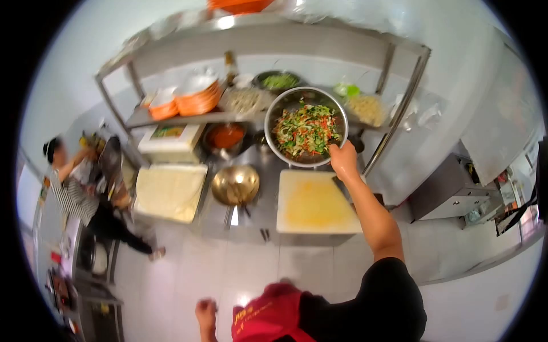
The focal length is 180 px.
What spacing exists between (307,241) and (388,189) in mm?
867

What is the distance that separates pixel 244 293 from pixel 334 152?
4.803 feet

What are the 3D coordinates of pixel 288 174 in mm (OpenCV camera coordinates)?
(25, -29, 951)

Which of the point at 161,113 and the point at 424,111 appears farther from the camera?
the point at 424,111

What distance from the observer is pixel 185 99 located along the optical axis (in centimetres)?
56.5

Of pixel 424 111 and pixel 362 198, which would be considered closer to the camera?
pixel 362 198

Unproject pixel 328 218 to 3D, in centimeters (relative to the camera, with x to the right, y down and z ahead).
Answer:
(22.7, 19.7, 85.5)

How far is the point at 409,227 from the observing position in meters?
1.777

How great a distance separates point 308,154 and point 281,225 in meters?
0.417

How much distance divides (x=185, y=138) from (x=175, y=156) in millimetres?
145

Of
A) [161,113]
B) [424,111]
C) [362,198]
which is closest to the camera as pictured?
[362,198]

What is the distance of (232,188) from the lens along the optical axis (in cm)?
87.5

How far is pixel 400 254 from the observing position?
1.004ft

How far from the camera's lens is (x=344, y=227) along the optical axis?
84.5cm

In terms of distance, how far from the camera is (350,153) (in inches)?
16.74

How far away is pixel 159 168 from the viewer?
87.7 cm

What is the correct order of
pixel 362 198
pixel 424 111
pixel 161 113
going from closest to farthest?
pixel 362 198 < pixel 161 113 < pixel 424 111

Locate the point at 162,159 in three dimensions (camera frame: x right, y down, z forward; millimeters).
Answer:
(-764, -130, 905)

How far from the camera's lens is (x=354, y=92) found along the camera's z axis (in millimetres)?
708

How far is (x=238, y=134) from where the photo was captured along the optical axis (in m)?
0.887

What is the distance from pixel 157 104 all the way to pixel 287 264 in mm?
1491

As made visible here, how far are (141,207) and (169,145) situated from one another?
0.447 m
